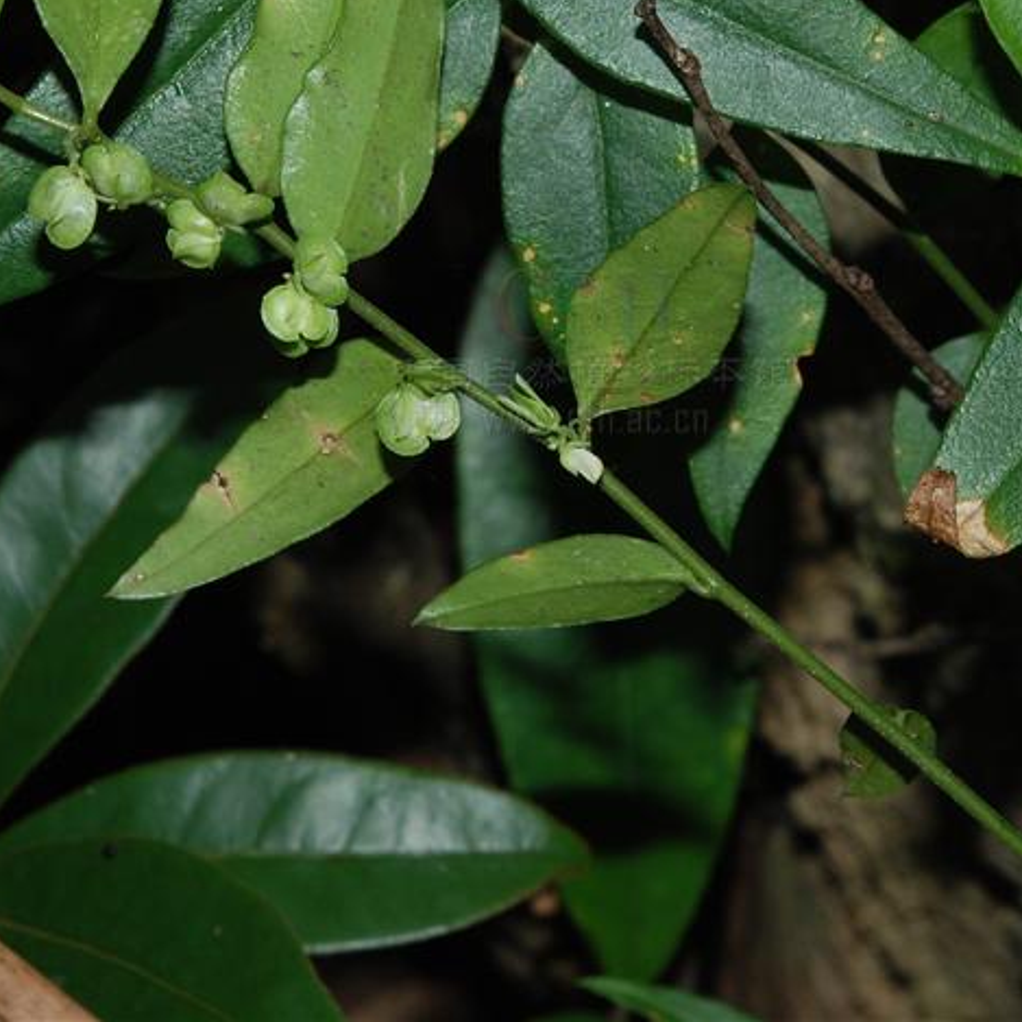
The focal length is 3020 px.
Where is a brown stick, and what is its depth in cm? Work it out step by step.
Position in the image: (789, 219)
Edge pixels: (637, 5), (951, 406)
Size in the image = sqrt((951 - 637)**2 + (406 - 5)**2) = 509 px
Physical size ~ 6.7 cm
Distance from the camera = focal length * physical size / size in the image = 3020 * 6.7 / 509 = 39.8 cm
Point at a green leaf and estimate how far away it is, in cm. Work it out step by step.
Position in the image: (598, 694)
Edge pixels: (484, 273), (678, 942)
Size in the image = sqrt((678 - 484)**2 + (942 - 273)**2) = 697 px
Physical size ~ 11.9 cm
Distance from the camera = focal length * physical size / size in the image = 3020 * 11.9 / 697 = 51.6 cm
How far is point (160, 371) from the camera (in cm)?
48.5
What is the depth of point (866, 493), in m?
0.520
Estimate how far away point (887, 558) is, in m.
0.527
